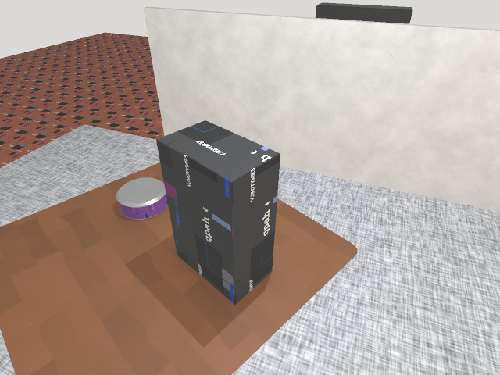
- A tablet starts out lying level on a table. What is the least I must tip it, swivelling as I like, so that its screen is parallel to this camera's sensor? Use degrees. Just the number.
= 54
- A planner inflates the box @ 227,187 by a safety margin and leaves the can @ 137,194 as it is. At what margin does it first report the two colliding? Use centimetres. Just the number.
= 9.8
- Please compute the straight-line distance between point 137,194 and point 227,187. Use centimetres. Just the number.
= 29.7
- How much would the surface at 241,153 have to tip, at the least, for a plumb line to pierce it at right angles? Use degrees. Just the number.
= 0
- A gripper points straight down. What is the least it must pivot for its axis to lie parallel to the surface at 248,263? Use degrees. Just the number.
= 0
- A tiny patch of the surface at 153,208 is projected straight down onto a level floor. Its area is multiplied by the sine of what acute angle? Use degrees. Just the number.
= 0
